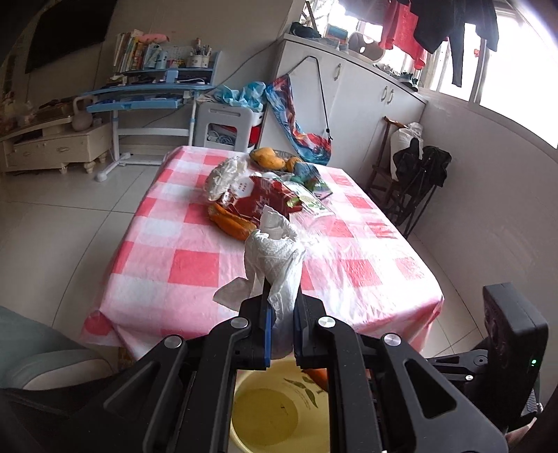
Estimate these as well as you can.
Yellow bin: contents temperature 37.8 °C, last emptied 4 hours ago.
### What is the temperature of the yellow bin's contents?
The yellow bin's contents are at 37.8 °C.

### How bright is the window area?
Very bright, overexposed

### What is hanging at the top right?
Dark and red clothes are hanging there.

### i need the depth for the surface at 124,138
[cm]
Approx. 124.5 cm.

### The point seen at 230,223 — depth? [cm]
Approx. 28.3 cm.

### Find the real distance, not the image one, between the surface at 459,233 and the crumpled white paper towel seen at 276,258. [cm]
Approx. 148.7 cm.

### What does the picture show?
A black robot gripper holds a crumpled white tissue in front of a table with a pink and white checked cloth and a pile of wrappers and other items, in a tiled room.

